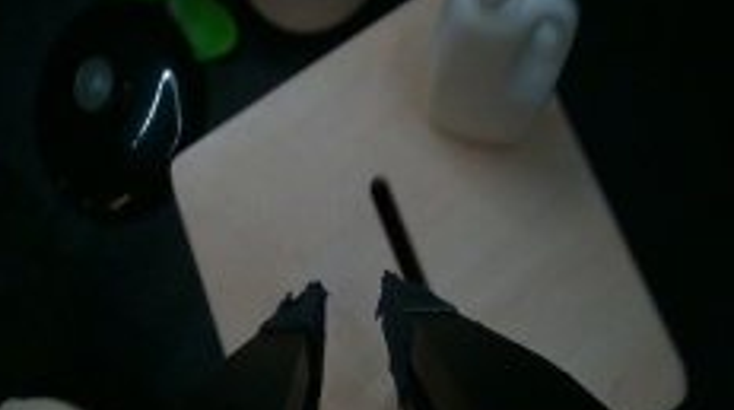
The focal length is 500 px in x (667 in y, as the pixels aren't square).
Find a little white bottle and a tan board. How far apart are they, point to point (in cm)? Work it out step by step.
Little white bottle: pixel (506, 33), depth ≈ 13.8 cm
Tan board: pixel (522, 239), depth ≈ 18.6 cm
Gap across the image ≈ 4.9 cm
Depth gap = 18.6 - 13.8 = 4.8 cm
Distance = √(gap across the image² + depth gap²) = √(4.9² + 4.8²) = 6.9 cm
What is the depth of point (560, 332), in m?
0.180
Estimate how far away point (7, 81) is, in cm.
35.8
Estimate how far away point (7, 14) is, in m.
0.367
